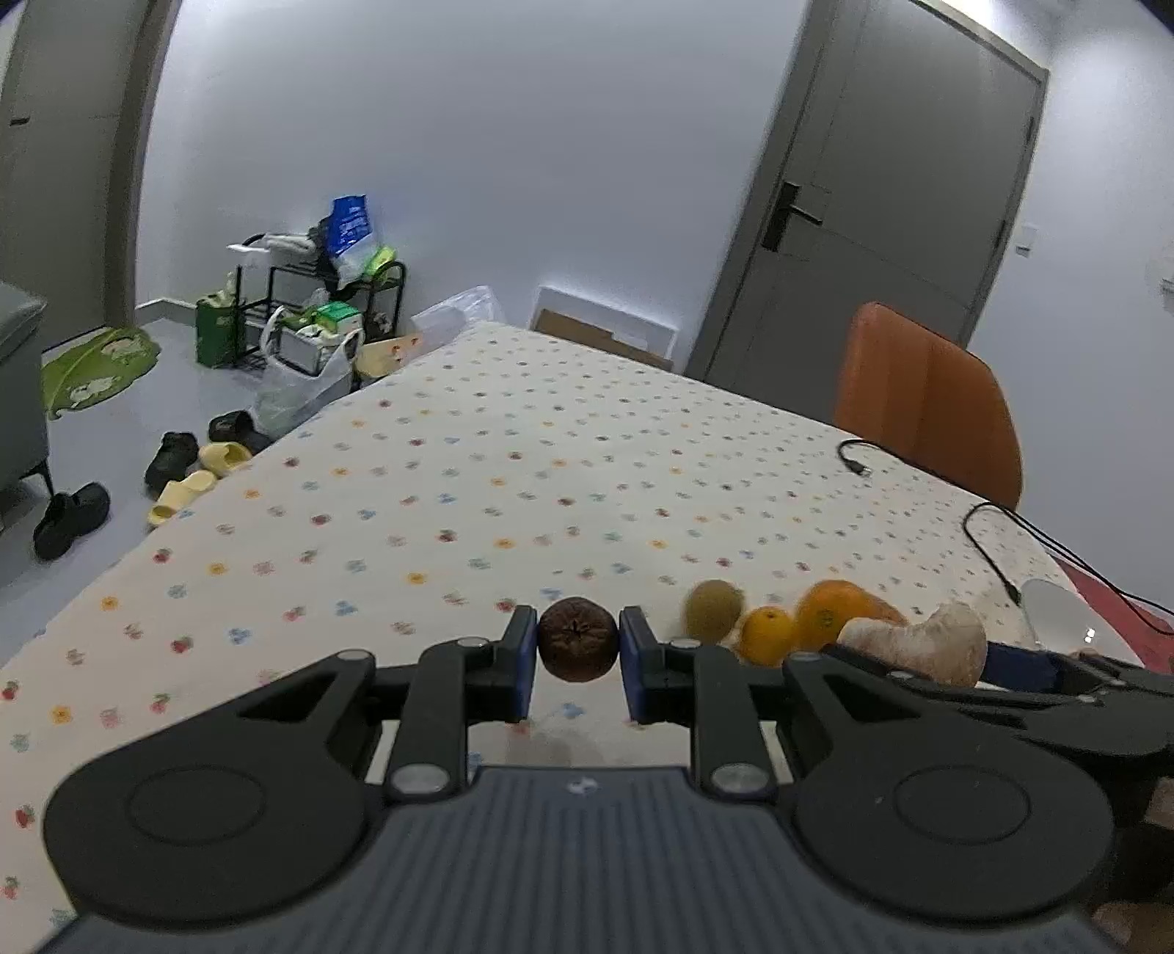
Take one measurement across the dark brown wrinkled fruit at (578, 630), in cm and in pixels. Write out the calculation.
True size ~ 2.2 cm
Edge pixels: (578, 597), (578, 682)
Size in pixels = 682 - 597 = 85 px
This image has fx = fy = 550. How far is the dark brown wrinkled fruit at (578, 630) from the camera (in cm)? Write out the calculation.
Depth = focal length * true size / size in pixels = 550 * 2.2 / 85 = 14.2 cm
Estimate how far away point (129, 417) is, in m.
1.36
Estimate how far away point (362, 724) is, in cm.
8.2
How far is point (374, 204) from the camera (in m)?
1.62
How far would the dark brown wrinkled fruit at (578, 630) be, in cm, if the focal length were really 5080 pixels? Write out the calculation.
Depth = focal length * true size / size in pixels = 5080 * 2.2 / 85 = 131.5 cm
